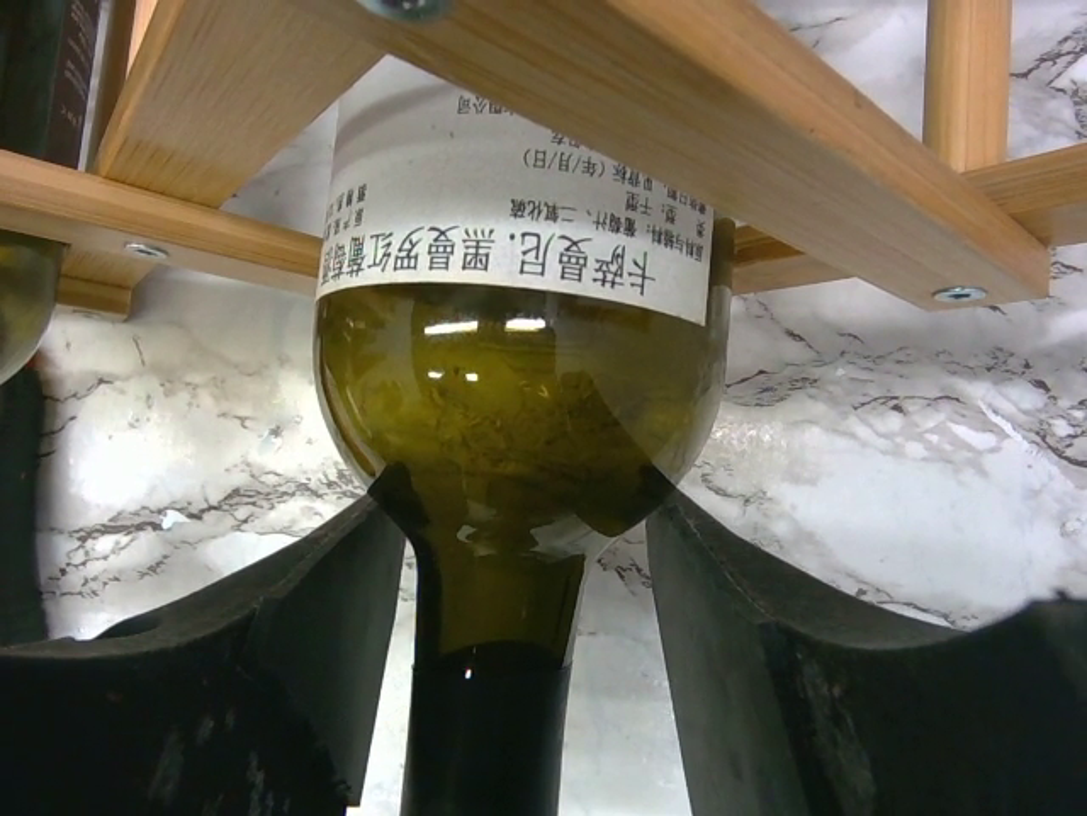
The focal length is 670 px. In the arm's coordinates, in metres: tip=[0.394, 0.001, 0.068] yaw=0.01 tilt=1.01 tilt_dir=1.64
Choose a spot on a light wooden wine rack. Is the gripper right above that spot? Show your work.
Light wooden wine rack: pixel (697, 92)
Spot straight below the gripper: (522, 500)
Offset right in the picture ≈ 0.029 m
Offset up in the picture ≈ 0.037 m
Picture right, in the arm's axes = (cos(yaw), sin(yaw)) = (cos(0.01), sin(0.01)) = (1.000, 0.010)
Picture up, in the arm's axes = (-sin(yaw), cos(yaw)) = (-0.010, 1.000)
Move = offset right × picture right + offset up × picture up = 0.029 × (1.000, 0.010) + 0.037 × (-0.010, 1.000) = (0.029, 0.037) m
New position = tip + move = (0.394, 0.001) + (0.029, 0.037) = (0.423, 0.038) m
Length of the move = √(0.029² + 0.037²) = 0.047 m
Lined up (within 0.02 m)? 0.047 ≥ 0.02, so no
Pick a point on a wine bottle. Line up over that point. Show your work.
Wine bottle: pixel (522, 330)
Spot straight below the gripper: (522, 500)
Offset right in the picture ≈ 0.009 m
Offset up in the picture ≈ 0.022 m
Picture right, in the arm's axes = (cos(yaw), sin(yaw)) = (cos(0.01), sin(0.01)) = (1.000, 0.010)
Picture up, in the arm's axes = (-sin(yaw), cos(yaw)) = (-0.010, 1.000)
Move = offset right × picture right + offset up × picture up = 0.009 × (1.000, 0.010) + 0.022 × (-0.010, 1.000) = (0.009, 0.022) m
New position = tip + move = (0.394, 0.001) + (0.009, 0.022) = (0.403, 0.023) m
Length of the move = √(0.009² + 0.022²) = 0.024 m
Lined up before the move (within 0.02 m)? 0.024 ≥ 0.02, so no
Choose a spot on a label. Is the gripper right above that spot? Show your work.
Label: pixel (454, 191)
Spot straight below the gripper: (522, 500)
Offset right in the picture ≈ 0.000 m
Offset up in the picture ≈ 0.041 m
Picture right, in the arm's axes = (cos(yaw), sin(yaw)) = (cos(0.01), sin(0.01)) = (1.000, 0.010)
Picture up, in the arm's axes = (-sin(yaw), cos(yaw)) = (-0.010, 1.000)
Move = offset right × picture right + offset up × picture up = 0.000 × (1.000, 0.010) + 0.041 × (-0.010, 1.000) = (0.000, 0.041) m
New position = tip + move = (0.394, 0.001) + (0.000, 0.041) = (0.394, 0.042) m
Length of the move = √(0.000² + 0.041²) = 0.041 m
Lined up (within 0.02 m)? 0.041 ≥ 0.02, so no
